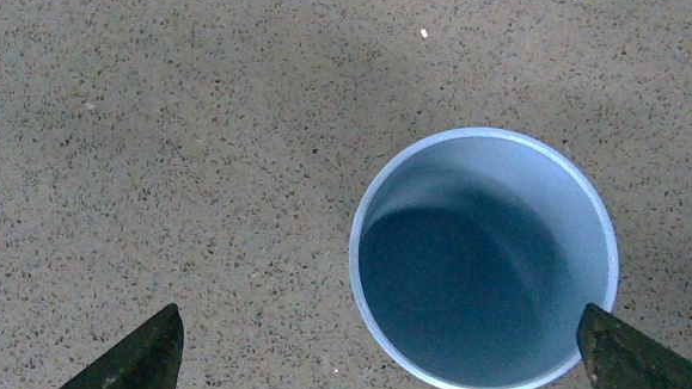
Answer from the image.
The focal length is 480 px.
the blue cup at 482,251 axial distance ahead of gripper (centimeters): 12.0
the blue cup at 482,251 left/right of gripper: right
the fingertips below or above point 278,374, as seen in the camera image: above
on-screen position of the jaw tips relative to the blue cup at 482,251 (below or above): below
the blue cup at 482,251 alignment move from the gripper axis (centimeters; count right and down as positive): [6.7, 6.2]
